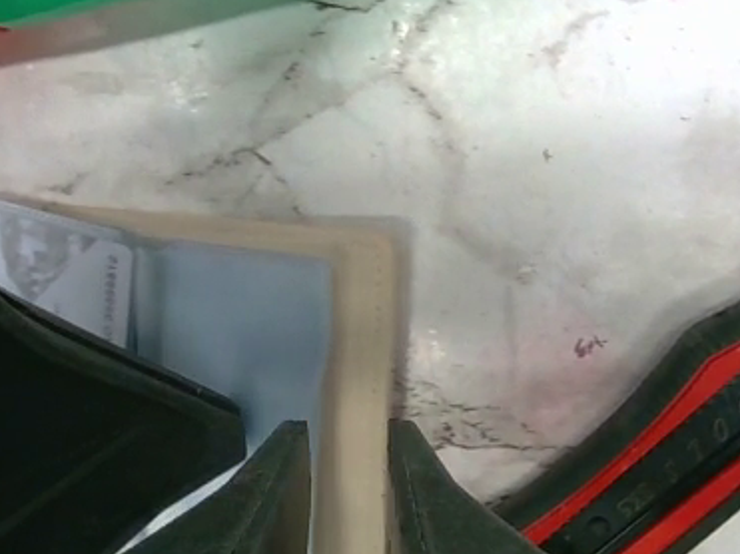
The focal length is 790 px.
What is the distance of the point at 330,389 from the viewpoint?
0.662 feet

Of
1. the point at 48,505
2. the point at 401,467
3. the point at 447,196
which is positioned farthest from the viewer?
the point at 447,196

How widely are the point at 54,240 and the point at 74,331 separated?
0.059m

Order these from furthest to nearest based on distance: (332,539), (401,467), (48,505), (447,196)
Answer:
(332,539)
(447,196)
(48,505)
(401,467)

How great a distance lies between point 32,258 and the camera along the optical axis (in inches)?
8.66

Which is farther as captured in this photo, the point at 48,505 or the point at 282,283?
the point at 282,283

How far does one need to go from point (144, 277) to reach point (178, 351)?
0.071 ft

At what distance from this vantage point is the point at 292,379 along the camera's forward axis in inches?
8.05

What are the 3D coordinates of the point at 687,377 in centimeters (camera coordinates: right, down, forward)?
(6.5, 2.1, 15.7)

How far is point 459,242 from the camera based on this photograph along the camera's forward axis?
7.25 inches

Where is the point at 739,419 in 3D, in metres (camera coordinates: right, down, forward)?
(0.076, 0.029, 0.158)

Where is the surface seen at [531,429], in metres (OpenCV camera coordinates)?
(0.039, 0.037, 0.187)

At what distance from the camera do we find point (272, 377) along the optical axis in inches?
8.11

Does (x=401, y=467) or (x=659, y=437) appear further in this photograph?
(x=659, y=437)

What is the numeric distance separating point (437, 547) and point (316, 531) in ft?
0.448

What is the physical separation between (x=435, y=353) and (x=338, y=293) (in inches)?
1.12

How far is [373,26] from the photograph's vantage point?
0.181 metres

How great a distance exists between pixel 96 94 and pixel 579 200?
125 mm

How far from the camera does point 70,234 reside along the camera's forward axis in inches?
8.52

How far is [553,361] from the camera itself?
0.182 m

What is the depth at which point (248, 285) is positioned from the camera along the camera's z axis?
0.667 feet

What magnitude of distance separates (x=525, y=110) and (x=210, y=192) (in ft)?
0.266

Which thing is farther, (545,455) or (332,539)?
(332,539)
